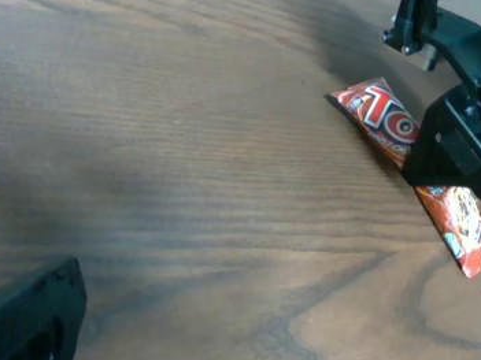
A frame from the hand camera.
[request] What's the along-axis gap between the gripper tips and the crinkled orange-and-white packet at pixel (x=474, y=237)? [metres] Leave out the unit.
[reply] 0.192
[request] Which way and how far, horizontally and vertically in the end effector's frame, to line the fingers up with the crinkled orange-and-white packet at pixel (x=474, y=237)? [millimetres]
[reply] right: 137, down: 149
